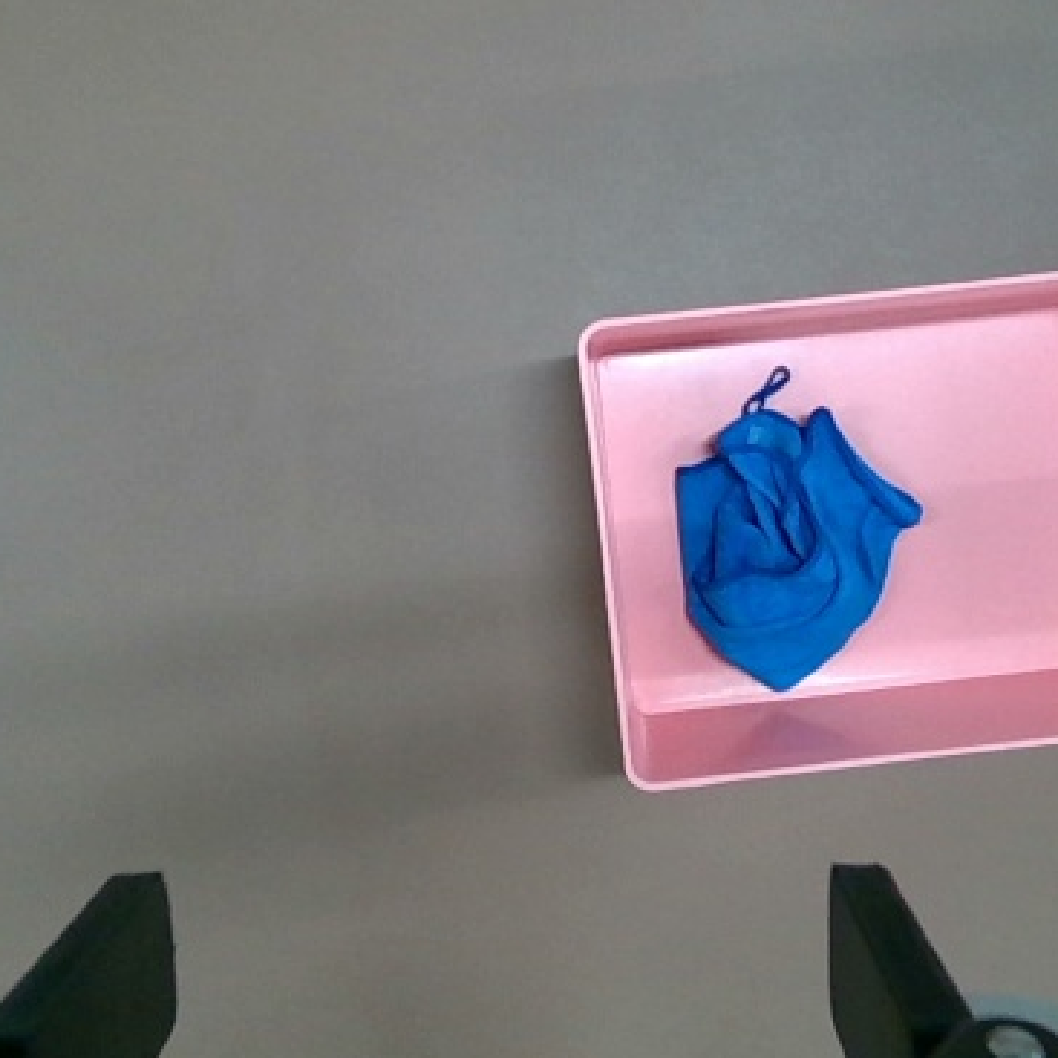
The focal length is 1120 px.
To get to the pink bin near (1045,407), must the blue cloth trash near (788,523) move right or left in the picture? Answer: right
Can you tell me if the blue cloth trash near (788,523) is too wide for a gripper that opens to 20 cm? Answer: No
